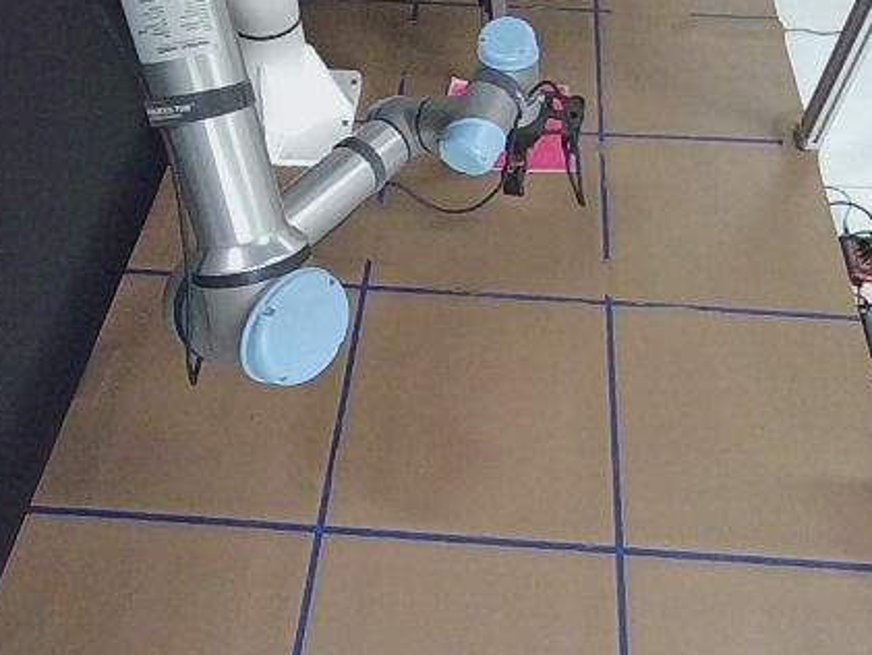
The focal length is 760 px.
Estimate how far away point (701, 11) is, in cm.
170.1
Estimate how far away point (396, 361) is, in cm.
117.6
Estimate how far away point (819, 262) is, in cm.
128.8
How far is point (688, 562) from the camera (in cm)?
99.8
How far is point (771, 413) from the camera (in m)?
1.123
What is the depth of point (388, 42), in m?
1.633
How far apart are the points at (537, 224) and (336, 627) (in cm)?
72.7
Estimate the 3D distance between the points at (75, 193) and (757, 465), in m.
1.150
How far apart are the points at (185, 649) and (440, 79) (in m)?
1.126
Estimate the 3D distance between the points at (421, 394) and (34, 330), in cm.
60.5
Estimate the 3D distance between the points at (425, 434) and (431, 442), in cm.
1.7
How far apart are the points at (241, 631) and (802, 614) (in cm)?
70.1
